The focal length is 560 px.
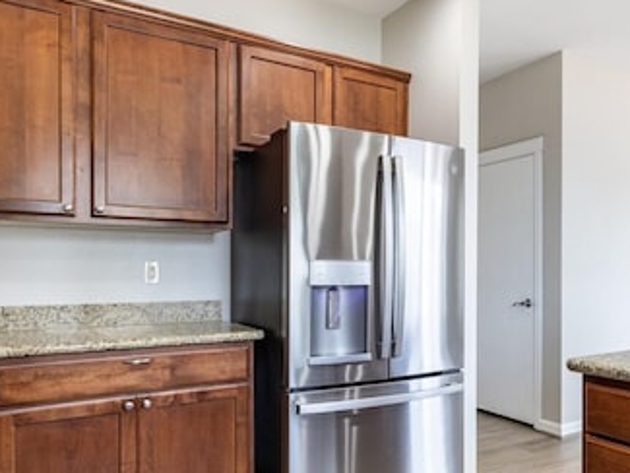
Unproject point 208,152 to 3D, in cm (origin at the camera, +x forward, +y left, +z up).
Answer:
(279, 47, 38)

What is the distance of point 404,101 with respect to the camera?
332cm

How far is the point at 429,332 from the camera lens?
8.50ft

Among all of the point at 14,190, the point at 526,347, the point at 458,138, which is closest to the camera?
the point at 14,190

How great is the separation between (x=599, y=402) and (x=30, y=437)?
1957 millimetres

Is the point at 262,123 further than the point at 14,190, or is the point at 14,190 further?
the point at 262,123

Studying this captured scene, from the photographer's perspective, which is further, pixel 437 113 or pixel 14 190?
pixel 437 113

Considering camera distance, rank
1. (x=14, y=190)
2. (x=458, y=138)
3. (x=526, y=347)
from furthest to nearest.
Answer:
(x=526, y=347) > (x=458, y=138) > (x=14, y=190)

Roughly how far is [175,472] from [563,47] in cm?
370

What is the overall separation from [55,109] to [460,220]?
5.92ft

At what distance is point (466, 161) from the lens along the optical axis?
2809 millimetres

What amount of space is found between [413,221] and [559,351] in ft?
6.58

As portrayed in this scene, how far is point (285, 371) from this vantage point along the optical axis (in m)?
2.36

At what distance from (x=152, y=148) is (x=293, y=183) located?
701 mm

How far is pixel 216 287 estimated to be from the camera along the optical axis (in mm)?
3091

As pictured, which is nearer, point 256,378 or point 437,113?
point 256,378

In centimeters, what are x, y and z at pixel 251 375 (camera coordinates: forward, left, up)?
(252, 27, -62)

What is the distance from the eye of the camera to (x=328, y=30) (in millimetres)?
3558

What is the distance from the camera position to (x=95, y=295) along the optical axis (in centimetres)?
287

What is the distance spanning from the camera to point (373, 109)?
322 centimetres

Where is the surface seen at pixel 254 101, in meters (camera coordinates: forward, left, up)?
(2.92, 0.27, 0.65)

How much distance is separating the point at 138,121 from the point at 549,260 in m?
2.87

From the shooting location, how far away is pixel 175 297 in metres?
3.01
